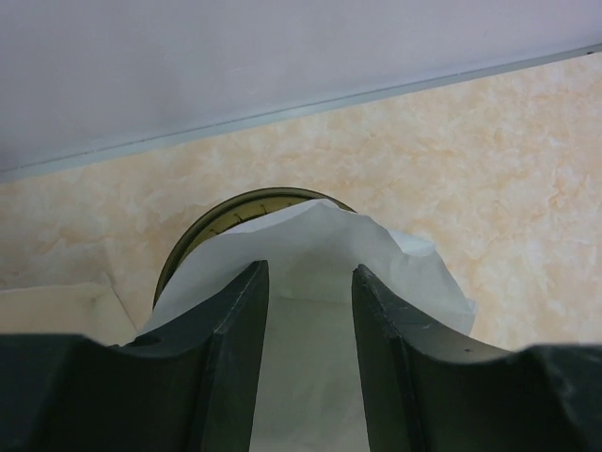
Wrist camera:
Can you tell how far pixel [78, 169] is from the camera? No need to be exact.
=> About 345 mm.
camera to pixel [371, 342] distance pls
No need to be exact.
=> 96 mm or so.
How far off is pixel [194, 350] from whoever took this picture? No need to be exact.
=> The camera is 61 mm from pixel [194, 350].
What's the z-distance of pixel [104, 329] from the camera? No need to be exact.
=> It's 298 mm away.
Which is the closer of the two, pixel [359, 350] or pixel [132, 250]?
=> Pretty sure it's pixel [359, 350].
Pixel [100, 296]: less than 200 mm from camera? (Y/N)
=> N
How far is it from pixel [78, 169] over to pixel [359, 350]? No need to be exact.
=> Close to 337 mm.
